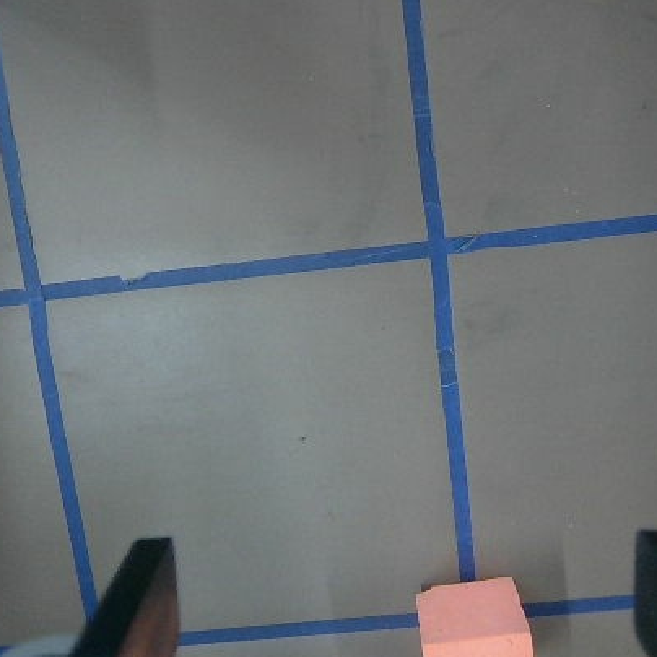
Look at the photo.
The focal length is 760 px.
Taken left-right from the claw, the grid is located forty-one millimetres right.
The remaining forward travel before the fingers are even with the grid is two hundred ninety millimetres.
In the end effector's frame, the grid's up/down displacement from the approach line is forty-five millimetres up.
